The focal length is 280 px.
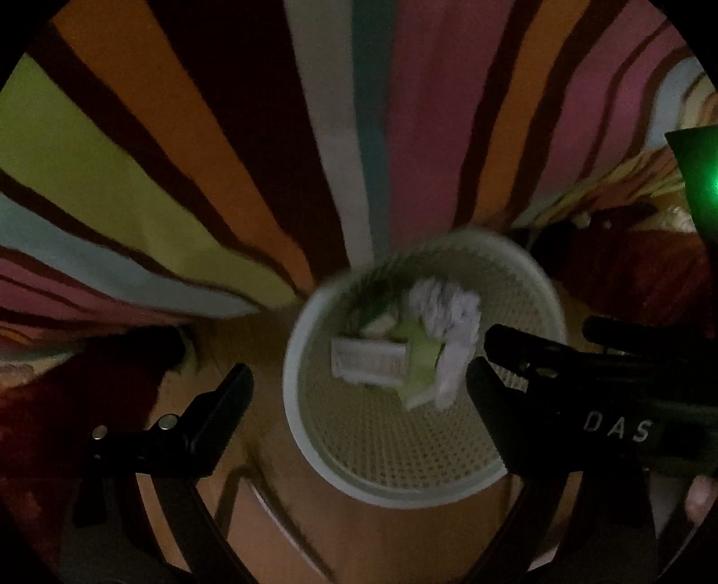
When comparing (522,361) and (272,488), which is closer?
(522,361)

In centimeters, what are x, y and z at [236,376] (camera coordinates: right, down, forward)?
(-4.9, 3.2, 9.7)

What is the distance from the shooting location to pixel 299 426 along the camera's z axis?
0.191 metres

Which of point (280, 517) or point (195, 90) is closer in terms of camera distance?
point (195, 90)

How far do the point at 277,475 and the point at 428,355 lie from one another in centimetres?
38.8

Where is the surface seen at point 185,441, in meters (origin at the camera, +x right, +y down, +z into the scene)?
(-0.052, 0.044, 0.061)

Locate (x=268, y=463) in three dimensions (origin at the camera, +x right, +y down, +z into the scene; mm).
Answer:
(-174, 319, 430)

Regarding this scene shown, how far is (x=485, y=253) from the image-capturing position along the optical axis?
20.1 cm

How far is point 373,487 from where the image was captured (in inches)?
7.84

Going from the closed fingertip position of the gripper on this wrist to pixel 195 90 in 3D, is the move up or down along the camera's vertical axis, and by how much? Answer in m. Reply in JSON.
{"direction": "up", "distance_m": 0.081}

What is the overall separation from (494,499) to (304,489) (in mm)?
400

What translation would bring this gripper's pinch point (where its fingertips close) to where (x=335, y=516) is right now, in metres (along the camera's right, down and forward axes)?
(-0.051, 0.427, 0.304)

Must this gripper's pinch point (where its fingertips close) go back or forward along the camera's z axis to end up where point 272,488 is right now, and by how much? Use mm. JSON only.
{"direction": "forward", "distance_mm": 299}

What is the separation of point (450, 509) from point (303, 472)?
0.319 metres

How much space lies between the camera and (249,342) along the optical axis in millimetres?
428

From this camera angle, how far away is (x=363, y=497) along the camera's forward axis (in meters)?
0.190

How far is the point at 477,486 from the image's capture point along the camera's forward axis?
0.189m

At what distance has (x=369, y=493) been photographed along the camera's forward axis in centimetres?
19.1

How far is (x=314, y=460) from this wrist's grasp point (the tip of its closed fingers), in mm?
117

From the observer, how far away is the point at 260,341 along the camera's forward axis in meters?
0.426

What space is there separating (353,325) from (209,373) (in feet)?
1.030

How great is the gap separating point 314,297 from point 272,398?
308 mm

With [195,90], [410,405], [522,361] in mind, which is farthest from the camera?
[410,405]

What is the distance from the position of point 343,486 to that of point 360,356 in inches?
5.20

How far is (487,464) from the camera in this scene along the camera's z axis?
208 mm

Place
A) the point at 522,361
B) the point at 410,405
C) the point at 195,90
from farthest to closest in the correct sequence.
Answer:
the point at 410,405, the point at 522,361, the point at 195,90

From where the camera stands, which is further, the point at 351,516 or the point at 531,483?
the point at 351,516
